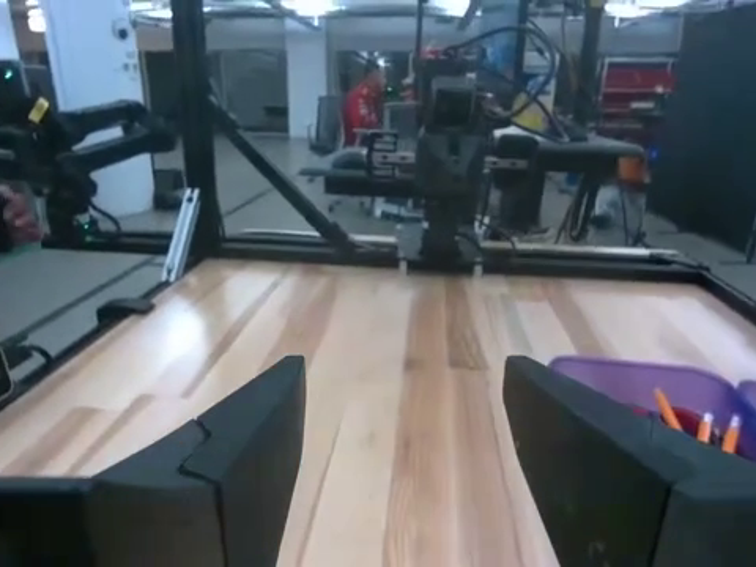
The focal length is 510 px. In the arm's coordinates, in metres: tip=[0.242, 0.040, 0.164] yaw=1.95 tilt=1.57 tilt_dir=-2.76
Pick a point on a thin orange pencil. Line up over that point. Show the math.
Thin orange pencil: at (707, 418)
Where the gripper would land: below the picture
Gap right in the picture ≈ 0.256 m
Gap up in the picture ≈ 0.222 m
Picture right, in the arm's axes = (cos(yaw), sin(yaw)) = (cos(1.95), sin(1.95)) = (-0.370, 0.929)
Picture up, in the arm's axes = (-sin(yaw), cos(yaw)) = (-0.929, -0.370)
Move = gap right × picture right + gap up × picture up = 0.256 × (-0.370, 0.929) + 0.222 × (-0.929, -0.370) = (-0.301, 0.156) m
New position = tip + move = (0.242, 0.040) + (-0.301, 0.156) = (-0.059, 0.196) m
Length of the move = √((-0.301)² + 0.156²) = 0.339 m
Lined up to begin with (within 0.02 m)? 0.339 ≥ 0.02, so no
